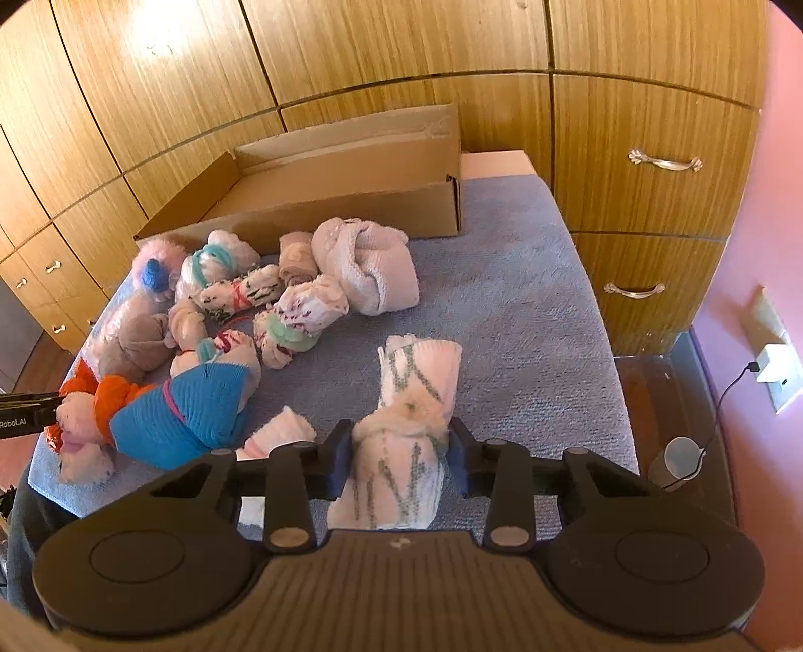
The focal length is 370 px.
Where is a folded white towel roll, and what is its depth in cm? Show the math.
Position in the image: (366, 261)
Endpoints: (354, 218), (376, 315)
Size in the image = √((376 - 354)² + (315 - 218)²) = 99 px
Actual size ≈ 6.1 cm
Depth = focal length × actual size / size in the image = 370 × 6.1 / 99 = 22.8 cm
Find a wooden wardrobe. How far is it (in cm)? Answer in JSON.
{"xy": [401, 60], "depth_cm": 34.1}
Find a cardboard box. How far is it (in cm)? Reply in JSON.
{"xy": [351, 200], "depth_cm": 25.5}
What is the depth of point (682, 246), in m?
0.472
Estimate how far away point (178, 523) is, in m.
0.052
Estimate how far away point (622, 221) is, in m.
0.469
